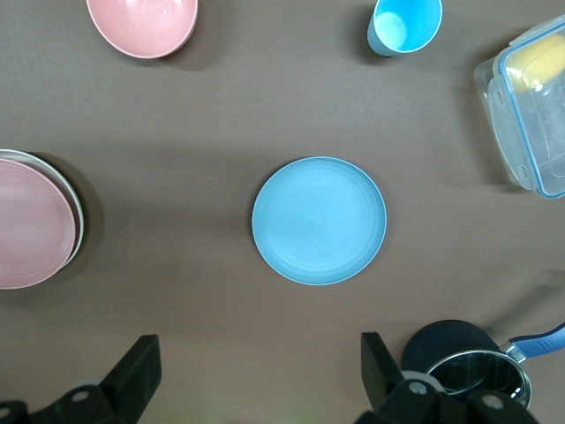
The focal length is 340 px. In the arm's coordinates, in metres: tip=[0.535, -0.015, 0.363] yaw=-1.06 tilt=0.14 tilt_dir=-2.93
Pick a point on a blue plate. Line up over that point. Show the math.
Blue plate: at (319, 221)
Where the gripper would land: (285, 192)
Gap right in the image ≈ 0.052 m
Gap up in the image ≈ -0.046 m
Image right, in the arm's axes = (cos(yaw), sin(yaw)) = (cos(-1.06), sin(-1.06)) = (0.489, -0.872)
Image up, in the arm's axes = (-sin(yaw), cos(yaw)) = (0.872, 0.489)
Move = gap right * image right + gap up * image up = 0.052 * (0.489, -0.872) + (-0.046) * (0.872, 0.489) = (-0.015, -0.068) m
Target = tip + move = (0.535, -0.015) + (-0.015, -0.068) = (0.520, -0.083) m
Distance to move = sqrt((-0.015)^2 + (-0.068)^2) = 0.070 m
Lined up to begin with (within 0.02 m)? 0.070 >= 0.02, so no
